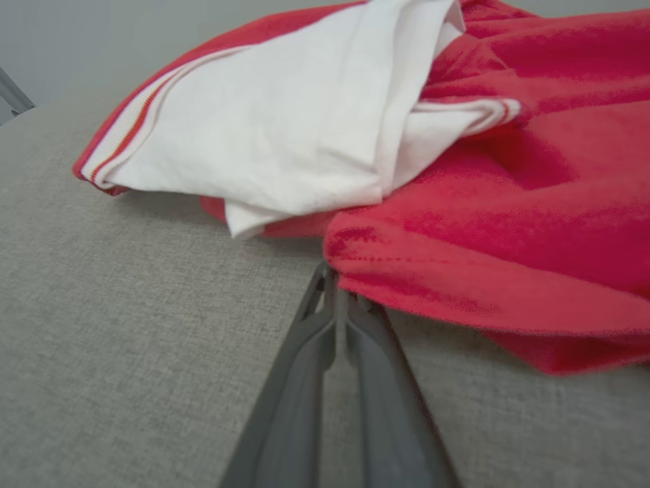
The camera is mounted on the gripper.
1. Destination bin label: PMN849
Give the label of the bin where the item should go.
PMN849
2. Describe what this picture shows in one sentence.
A gripper with two dark fingers is at the edge of a crumpled red and white piece of fabric lying on a grey textured surface.
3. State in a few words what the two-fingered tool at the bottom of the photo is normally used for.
Gripping and moving objects
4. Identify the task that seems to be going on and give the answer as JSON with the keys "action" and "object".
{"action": "grasping or handling", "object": "red and white fabric"}
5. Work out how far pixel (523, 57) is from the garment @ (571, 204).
Around 101 mm, point to point.
